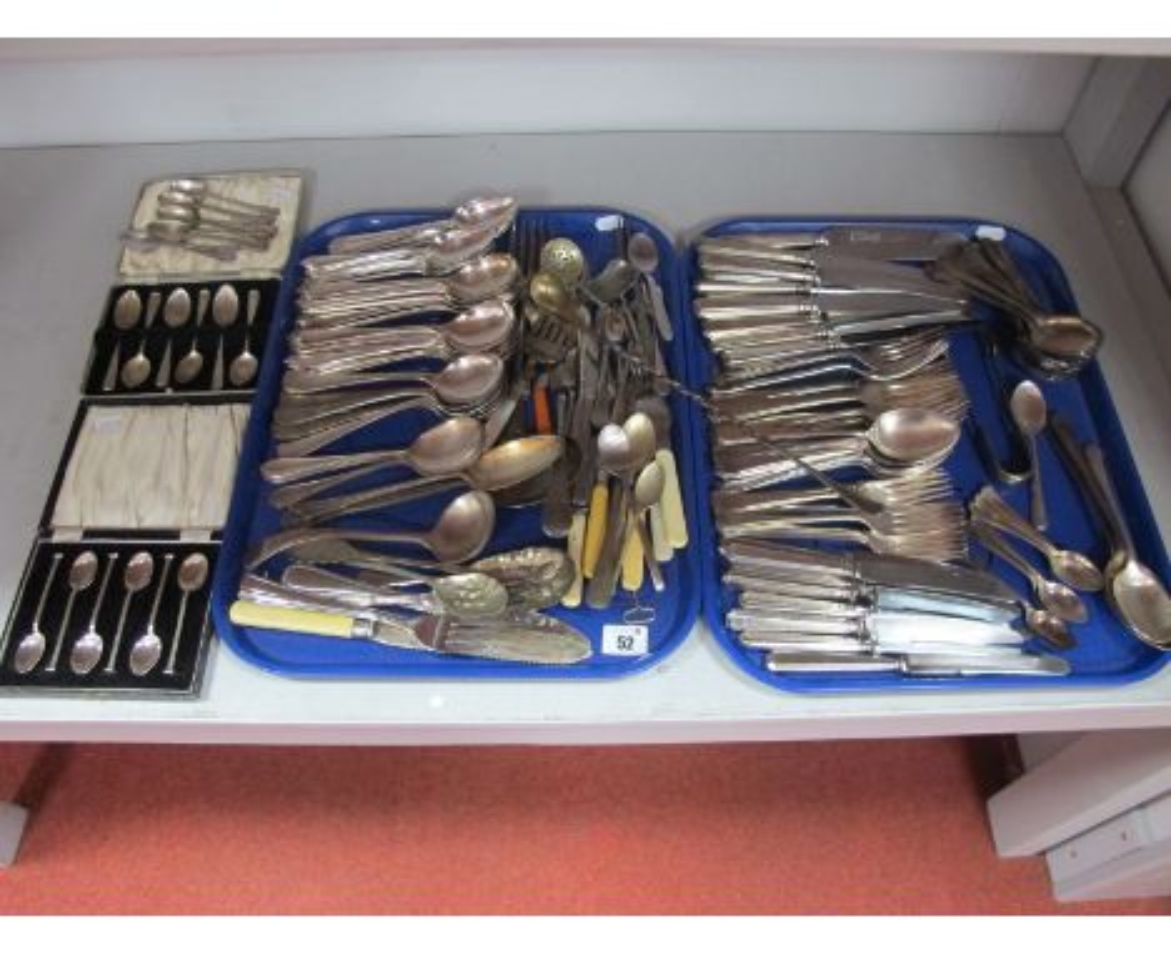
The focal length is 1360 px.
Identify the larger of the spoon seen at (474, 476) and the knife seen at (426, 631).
The knife

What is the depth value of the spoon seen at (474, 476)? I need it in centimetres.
108.4 centimetres

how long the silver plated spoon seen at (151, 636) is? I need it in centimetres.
9.6 centimetres

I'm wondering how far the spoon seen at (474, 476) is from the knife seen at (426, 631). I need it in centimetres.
13.6 centimetres

